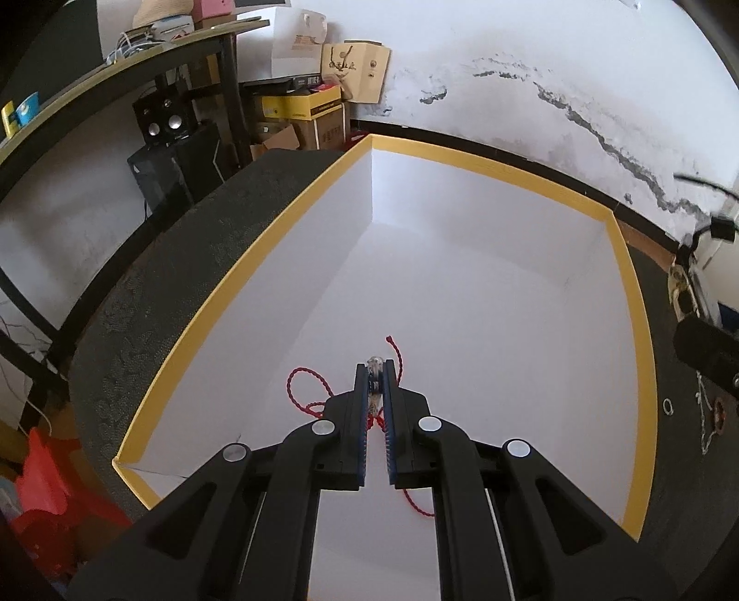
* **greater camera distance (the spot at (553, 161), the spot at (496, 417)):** spot at (553, 161)
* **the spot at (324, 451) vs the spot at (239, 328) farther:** spot at (239, 328)
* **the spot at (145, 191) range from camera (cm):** 80
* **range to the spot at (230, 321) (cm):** 14
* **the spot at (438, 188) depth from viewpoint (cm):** 25
